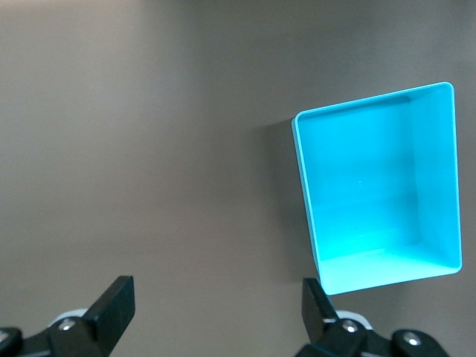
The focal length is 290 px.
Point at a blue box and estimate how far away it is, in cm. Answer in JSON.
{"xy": [377, 160], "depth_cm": 54.3}
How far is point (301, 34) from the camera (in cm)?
50.1
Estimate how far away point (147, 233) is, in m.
0.577
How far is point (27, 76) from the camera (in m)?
0.523
